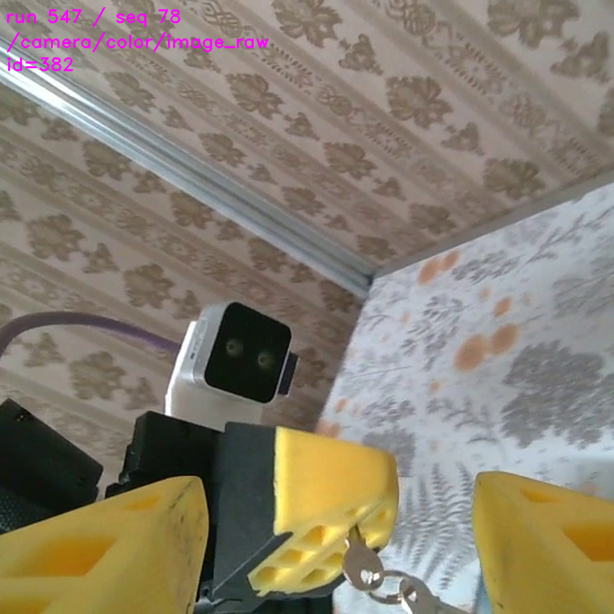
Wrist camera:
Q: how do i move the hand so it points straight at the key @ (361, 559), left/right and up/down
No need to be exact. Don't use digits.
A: right one centimetre; down seven centimetres
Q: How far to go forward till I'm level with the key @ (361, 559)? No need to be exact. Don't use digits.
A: four centimetres
